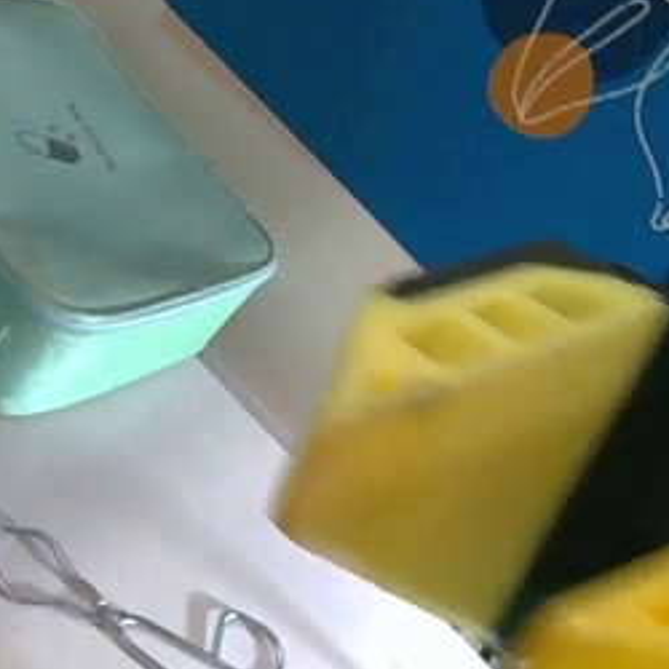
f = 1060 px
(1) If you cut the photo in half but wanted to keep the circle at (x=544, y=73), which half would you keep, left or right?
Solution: right
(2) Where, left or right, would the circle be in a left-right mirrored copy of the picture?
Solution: left
